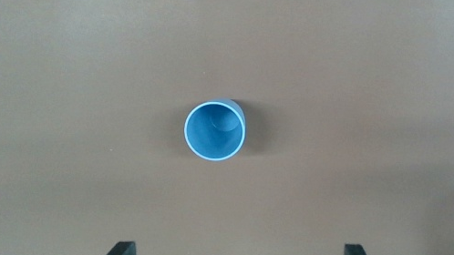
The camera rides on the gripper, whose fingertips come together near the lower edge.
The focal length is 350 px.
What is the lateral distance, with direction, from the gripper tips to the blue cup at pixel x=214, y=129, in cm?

7 centimeters left

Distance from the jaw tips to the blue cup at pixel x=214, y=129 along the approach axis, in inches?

15 inches

